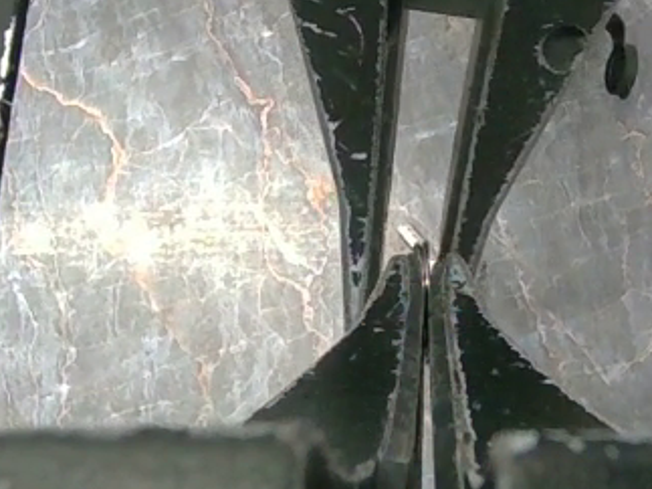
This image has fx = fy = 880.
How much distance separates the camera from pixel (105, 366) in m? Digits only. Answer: 0.36
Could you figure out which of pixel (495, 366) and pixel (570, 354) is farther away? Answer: pixel (570, 354)
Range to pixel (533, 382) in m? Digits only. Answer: 0.09
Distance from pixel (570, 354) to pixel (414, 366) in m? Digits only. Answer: 0.26
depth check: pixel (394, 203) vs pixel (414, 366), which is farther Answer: pixel (394, 203)
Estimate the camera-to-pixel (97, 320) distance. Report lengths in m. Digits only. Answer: 0.37
